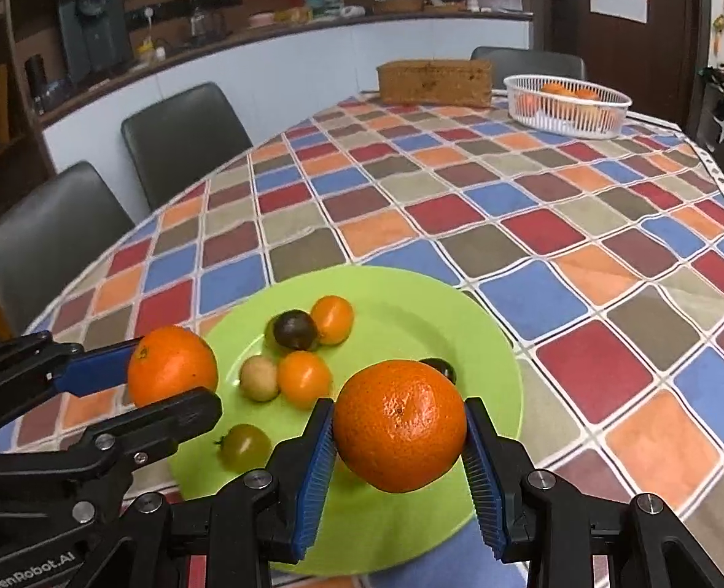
- Please determine how far apart the surface at (651, 129) and the surface at (174, 62) are.
- 51.9 in
- Would you say the surface at (174, 62) lies more than 20 in from where the camera is?
- yes
- Estimate the camera's range to the surface at (651, 129).
- 24.2 in
- Work out how far the surface at (139, 256) is from the surface at (137, 204).
- 25.6 in
